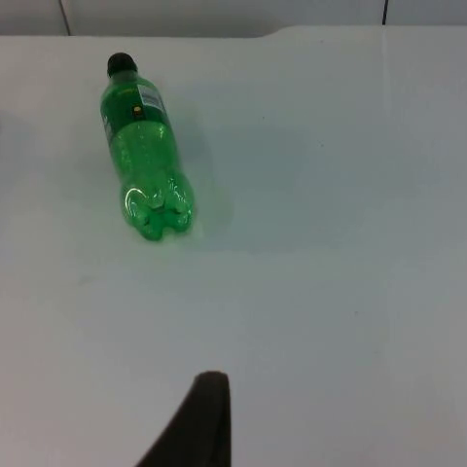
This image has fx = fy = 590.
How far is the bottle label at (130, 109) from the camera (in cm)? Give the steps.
Physical size ≈ 5.6 cm
Endpoints: (103, 118), (161, 100)
Size in the image = √((161 − 103)² + (118 − 100)²) = 61 px
Depth = focal length × physical size ÷ size in the image = 590 × 5.6 ÷ 61 = 54.2 cm
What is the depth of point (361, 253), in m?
0.499
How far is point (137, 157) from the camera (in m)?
0.501
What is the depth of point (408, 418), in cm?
40.6
